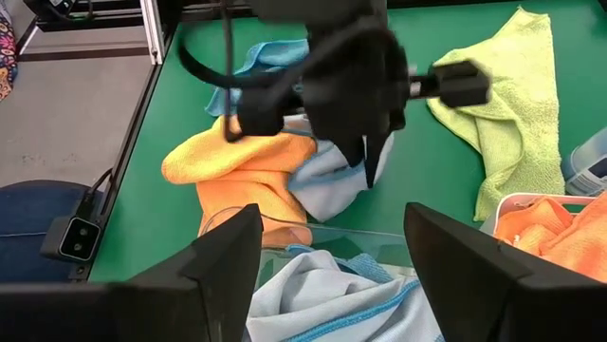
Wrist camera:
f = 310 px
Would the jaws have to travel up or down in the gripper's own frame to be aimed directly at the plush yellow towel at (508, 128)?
down
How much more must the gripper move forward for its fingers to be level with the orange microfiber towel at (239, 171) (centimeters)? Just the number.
23.7
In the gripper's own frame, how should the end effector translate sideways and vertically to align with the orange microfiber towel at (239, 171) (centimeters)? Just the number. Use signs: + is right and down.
-8.4, 7.1
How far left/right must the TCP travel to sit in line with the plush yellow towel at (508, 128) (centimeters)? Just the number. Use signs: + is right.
23.9
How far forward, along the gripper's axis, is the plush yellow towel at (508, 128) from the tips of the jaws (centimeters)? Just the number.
26.9
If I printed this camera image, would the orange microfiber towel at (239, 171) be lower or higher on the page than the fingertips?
higher
